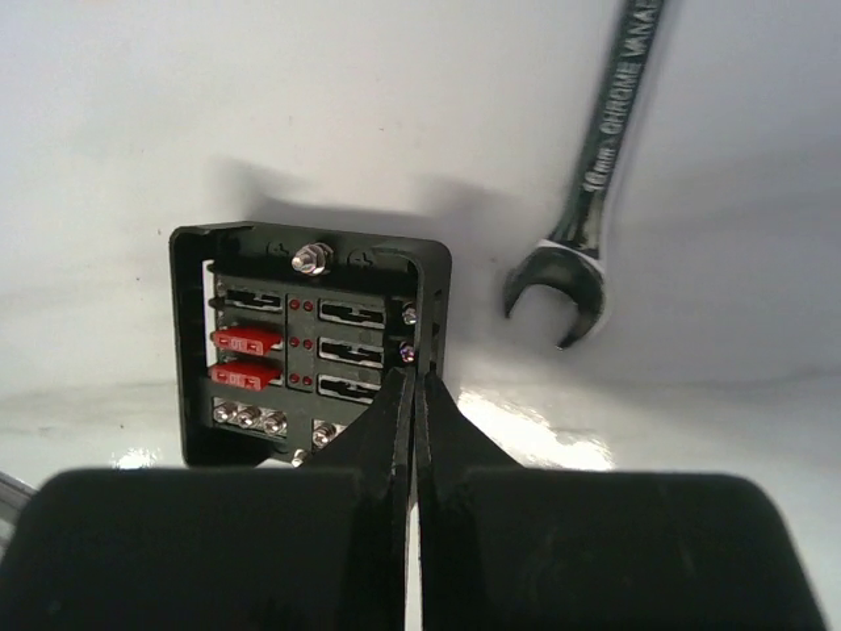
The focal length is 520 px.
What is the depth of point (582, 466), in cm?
17.6
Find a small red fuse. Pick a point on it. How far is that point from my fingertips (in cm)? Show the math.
Where the fingertips would meet: at (404, 381), depth ~ 14.9 cm
Small red fuse: at (250, 341), depth ~ 15.7 cm
Ahead = object depth - fingertip depth = 15.7 - 14.9 = 0.8 cm
Right of the fingertips ~ -4.7 cm
Down from the fingertips ~ -1.1 cm
Total distance = sqrt(ahead**2 + right**2 + down**2) = sqrt(0.8**2 + (-4.7)**2 + (-1.1)**2) = 4.9 cm
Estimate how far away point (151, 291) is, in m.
0.210
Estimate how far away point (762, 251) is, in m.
0.145
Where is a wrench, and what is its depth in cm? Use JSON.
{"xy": [565, 263], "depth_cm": 15.5}
